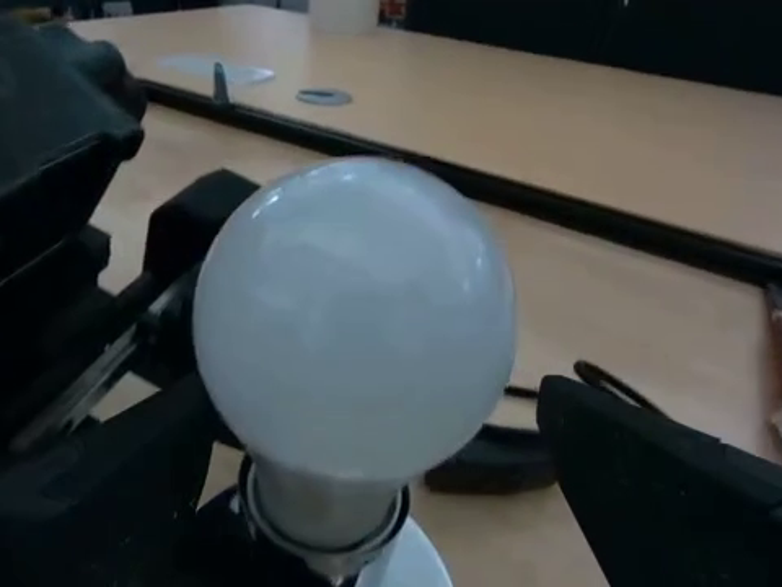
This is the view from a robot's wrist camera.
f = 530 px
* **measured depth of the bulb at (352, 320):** 7.8 cm
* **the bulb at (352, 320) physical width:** 5.3 cm
